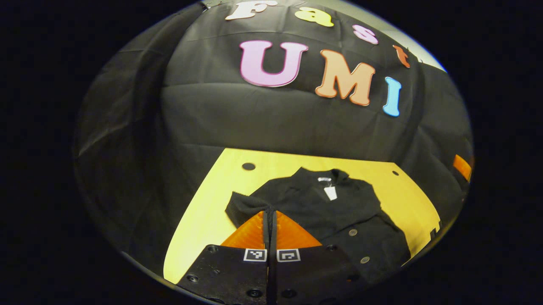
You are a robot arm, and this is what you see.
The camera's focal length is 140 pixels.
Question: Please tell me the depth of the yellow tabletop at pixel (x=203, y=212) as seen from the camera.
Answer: The yellow tabletop at pixel (x=203, y=212) sits about 29.0 centimeters away.

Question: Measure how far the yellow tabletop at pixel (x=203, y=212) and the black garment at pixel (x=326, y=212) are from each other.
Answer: approx 33.6 centimeters

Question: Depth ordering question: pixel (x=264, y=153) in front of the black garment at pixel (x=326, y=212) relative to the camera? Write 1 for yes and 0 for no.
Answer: 0

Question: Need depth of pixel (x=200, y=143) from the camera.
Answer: Roughly 66.4 centimeters from the viewpoint.

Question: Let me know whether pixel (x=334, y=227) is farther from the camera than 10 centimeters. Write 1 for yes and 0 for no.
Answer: 1

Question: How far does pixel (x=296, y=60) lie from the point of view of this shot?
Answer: Roughly 47.4 centimeters from the viewpoint.

